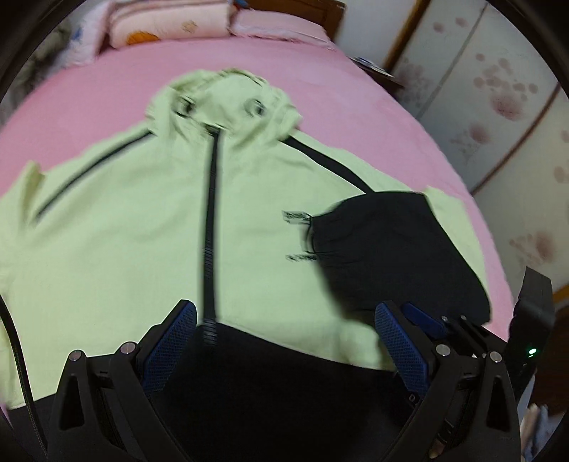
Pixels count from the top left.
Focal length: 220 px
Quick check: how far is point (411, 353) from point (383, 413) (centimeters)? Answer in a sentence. The Euclidean distance from point (411, 353) to point (383, 413) measures 12.3cm.
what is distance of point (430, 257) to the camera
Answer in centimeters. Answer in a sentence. The depth of point (430, 257) is 21.0cm.
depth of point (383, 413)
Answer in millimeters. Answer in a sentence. Point (383, 413) appears at a camera distance of 126mm.
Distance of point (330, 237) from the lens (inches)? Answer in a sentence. The depth of point (330, 237) is 8.1in.
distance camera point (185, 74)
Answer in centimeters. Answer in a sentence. The z-distance from the camera to point (185, 74) is 37.1cm.
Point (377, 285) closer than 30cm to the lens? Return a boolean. true
